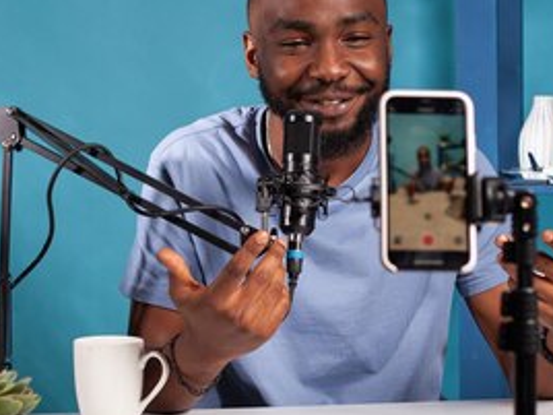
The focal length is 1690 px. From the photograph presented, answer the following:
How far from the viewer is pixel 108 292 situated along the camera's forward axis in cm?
330

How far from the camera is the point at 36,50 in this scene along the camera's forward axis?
10.5 feet

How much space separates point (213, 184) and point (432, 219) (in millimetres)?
1211

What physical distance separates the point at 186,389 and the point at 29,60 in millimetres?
1263

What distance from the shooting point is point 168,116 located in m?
3.28

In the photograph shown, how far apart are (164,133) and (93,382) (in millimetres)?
1296

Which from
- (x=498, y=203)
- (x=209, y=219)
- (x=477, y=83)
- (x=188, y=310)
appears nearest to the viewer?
(x=498, y=203)

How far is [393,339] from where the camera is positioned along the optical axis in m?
2.55

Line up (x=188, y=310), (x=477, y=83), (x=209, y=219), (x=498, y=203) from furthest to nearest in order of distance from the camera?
(x=477, y=83)
(x=209, y=219)
(x=188, y=310)
(x=498, y=203)

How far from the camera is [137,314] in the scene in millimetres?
2410

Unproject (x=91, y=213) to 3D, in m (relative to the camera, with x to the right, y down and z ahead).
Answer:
(-0.36, 0.01, 3.29)

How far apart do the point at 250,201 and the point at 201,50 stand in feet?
2.59

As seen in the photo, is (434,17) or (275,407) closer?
(275,407)

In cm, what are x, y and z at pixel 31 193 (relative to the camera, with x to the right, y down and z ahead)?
(-47, -3, 325)

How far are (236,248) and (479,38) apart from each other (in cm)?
122

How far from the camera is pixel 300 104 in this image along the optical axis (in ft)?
8.36

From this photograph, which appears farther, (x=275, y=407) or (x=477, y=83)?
(x=477, y=83)

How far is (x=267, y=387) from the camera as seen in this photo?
248cm

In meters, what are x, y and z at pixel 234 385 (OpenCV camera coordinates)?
(-0.06, 0.26, 2.50)

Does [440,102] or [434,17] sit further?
[434,17]

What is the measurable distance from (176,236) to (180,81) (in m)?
0.87

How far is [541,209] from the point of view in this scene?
348 cm

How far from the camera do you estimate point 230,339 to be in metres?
2.01
